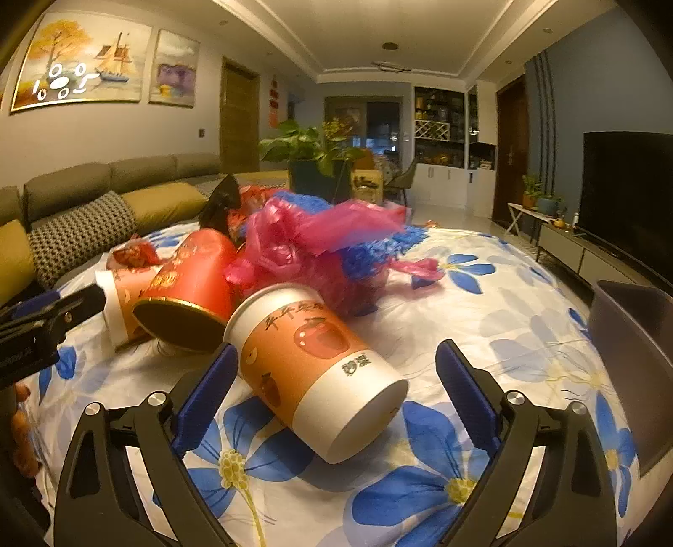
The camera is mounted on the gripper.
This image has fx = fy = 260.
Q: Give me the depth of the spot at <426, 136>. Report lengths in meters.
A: around 4.234m
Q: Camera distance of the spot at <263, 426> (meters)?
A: around 0.127m
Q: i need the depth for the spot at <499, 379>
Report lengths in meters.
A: around 0.128m
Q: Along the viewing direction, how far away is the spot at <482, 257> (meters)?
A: around 0.285m
